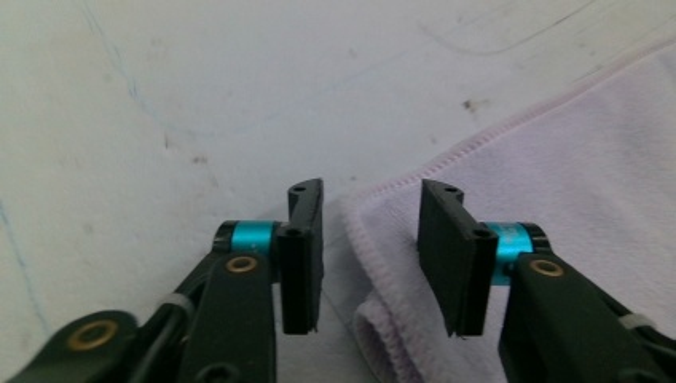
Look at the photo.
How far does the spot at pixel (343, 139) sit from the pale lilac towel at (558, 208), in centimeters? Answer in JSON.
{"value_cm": 8.8}
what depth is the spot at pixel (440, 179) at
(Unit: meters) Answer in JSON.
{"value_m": 0.132}
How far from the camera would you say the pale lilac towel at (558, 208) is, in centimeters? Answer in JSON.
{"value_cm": 13.3}
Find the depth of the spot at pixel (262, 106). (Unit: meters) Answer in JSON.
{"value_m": 0.140}
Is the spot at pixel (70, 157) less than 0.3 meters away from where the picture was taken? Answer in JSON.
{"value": true}
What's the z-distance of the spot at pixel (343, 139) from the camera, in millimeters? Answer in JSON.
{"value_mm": 137}
